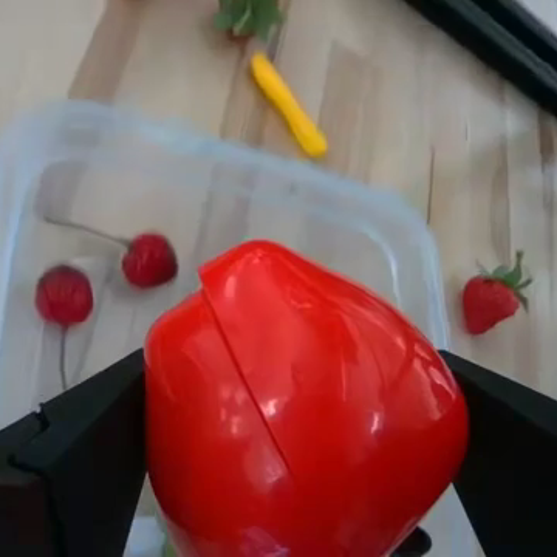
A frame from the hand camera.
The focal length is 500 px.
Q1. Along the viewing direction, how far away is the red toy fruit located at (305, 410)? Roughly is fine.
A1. 76 mm

